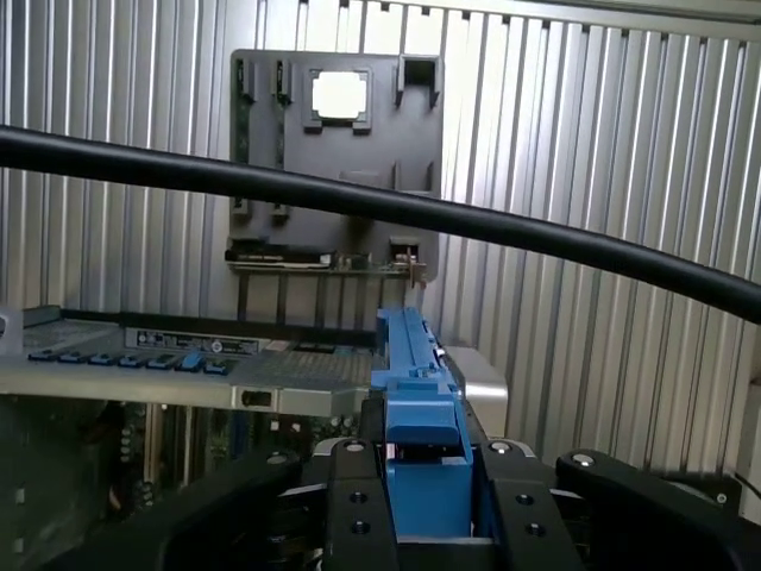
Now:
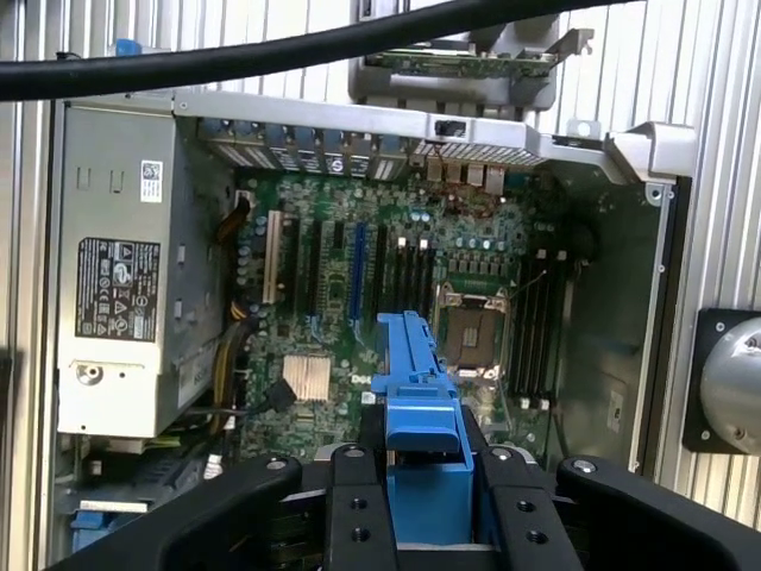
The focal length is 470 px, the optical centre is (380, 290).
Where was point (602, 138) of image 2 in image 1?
hidden
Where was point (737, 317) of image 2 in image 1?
hidden
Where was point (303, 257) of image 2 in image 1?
[186, 433]
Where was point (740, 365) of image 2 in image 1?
hidden
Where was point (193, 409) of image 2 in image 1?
out of view
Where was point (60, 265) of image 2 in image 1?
out of view
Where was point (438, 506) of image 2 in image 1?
moved
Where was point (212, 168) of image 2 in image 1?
hidden
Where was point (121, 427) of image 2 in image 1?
out of view
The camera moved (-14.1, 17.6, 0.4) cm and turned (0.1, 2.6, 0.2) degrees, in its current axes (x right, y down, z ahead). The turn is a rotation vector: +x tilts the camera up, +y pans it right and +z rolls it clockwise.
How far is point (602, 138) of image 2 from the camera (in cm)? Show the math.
In image 1: hidden, so can't triangulate
Depth by eye ≈ 32.3 cm
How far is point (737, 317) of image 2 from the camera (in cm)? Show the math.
In image 1: hidden, so can't triangulate
Depth by eye ≈ 49.7 cm
